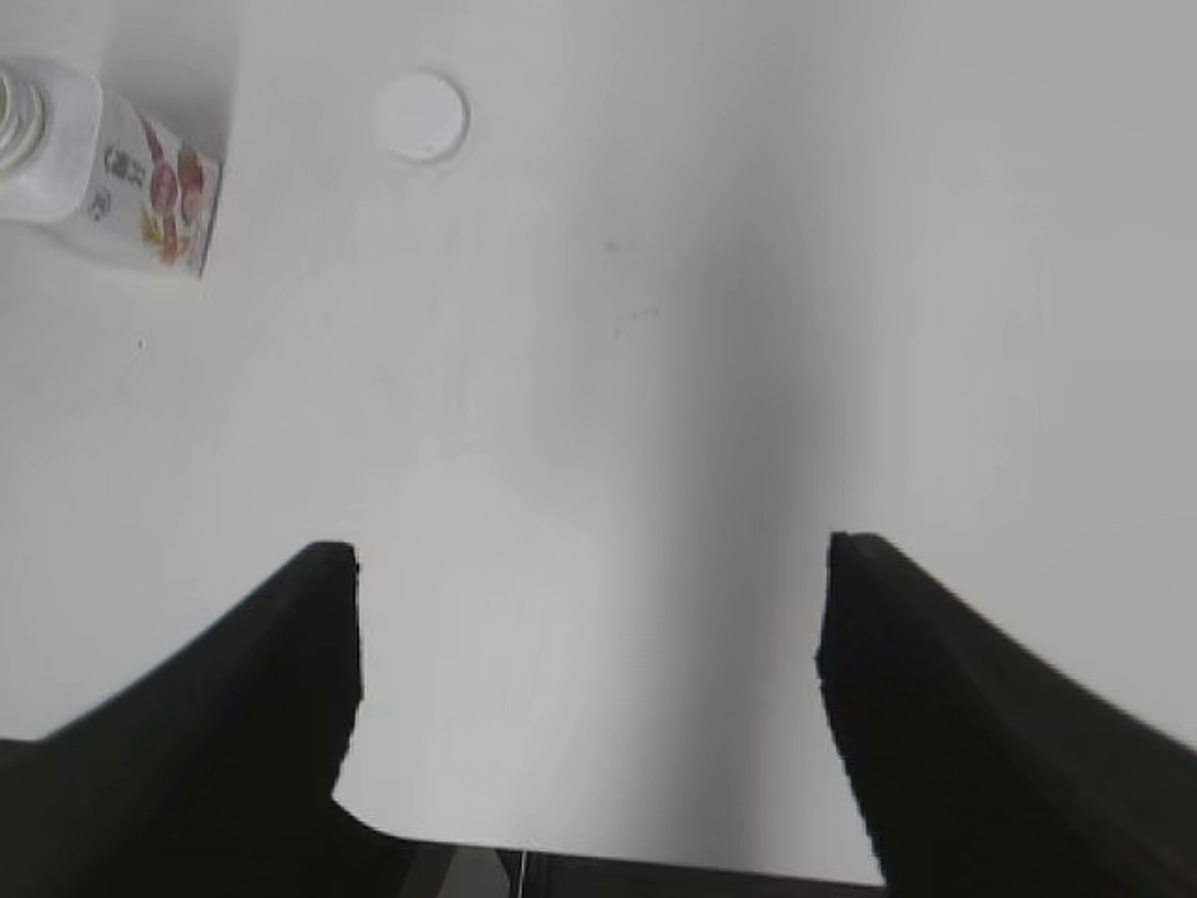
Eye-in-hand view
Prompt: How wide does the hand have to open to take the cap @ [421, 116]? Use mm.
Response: Approx. 42 mm

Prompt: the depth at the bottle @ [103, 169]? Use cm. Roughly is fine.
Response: Approx. 32 cm

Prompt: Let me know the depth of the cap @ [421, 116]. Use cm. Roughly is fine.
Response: Approx. 40 cm

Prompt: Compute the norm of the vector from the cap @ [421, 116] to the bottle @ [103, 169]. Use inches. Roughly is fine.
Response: Approx. 5 in

